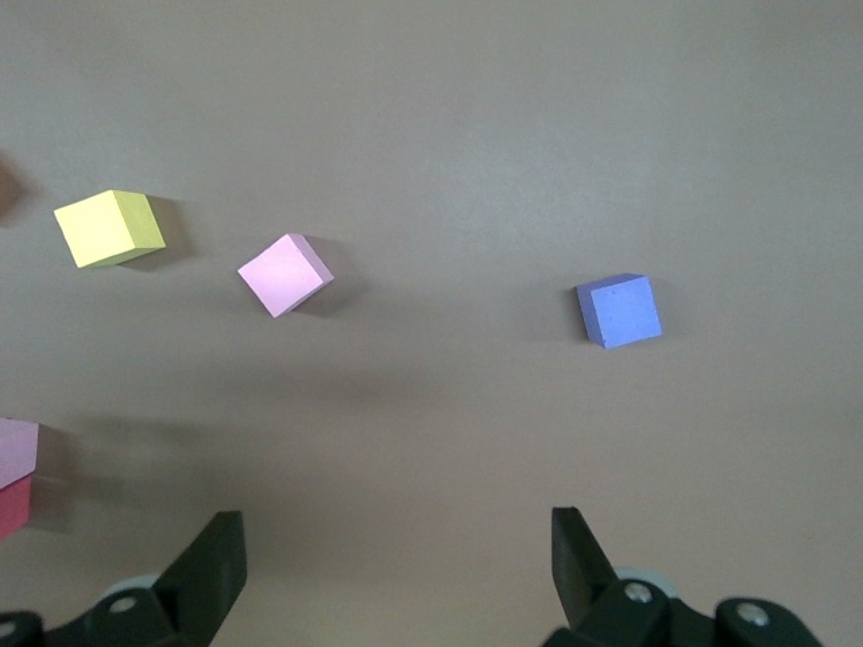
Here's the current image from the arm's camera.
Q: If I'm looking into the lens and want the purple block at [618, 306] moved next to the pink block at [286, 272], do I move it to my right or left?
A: Right.
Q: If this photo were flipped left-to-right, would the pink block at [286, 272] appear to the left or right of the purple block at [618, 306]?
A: Right.
